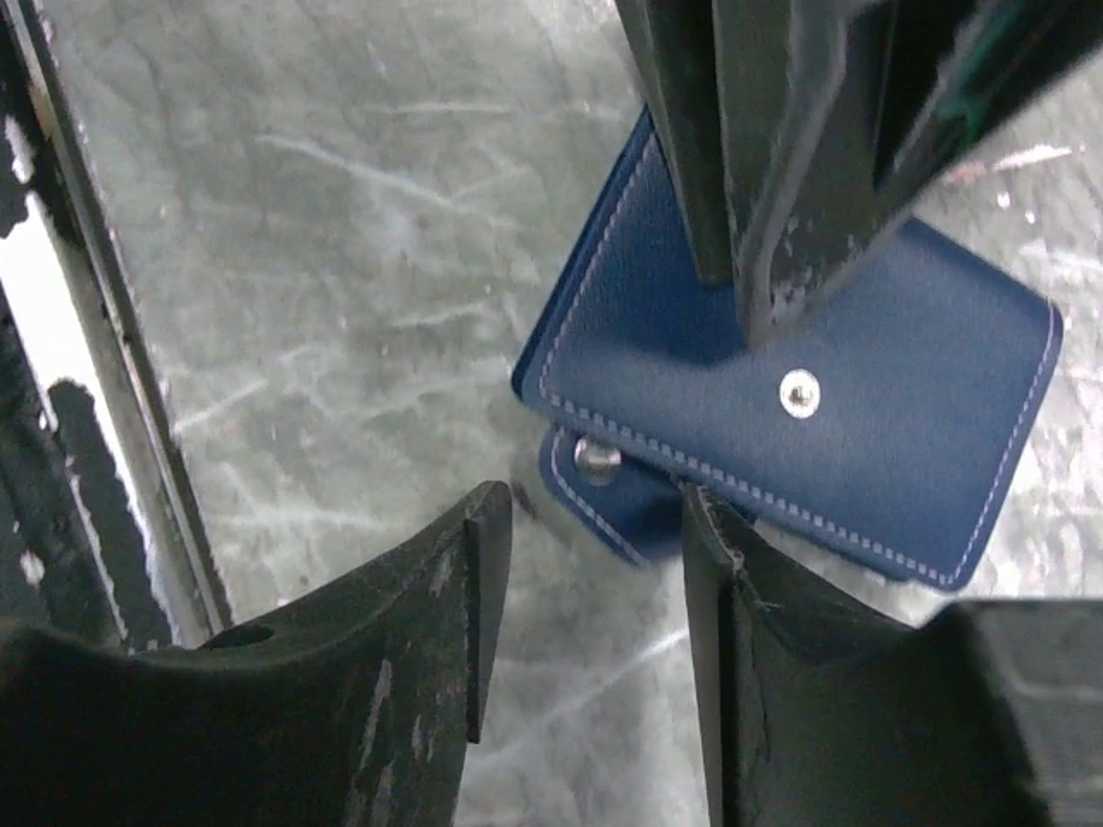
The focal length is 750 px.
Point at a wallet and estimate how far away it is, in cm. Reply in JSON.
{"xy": [850, 429], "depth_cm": 15.6}
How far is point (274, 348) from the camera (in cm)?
14.3
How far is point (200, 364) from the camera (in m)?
0.14
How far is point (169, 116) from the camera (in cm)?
13.9
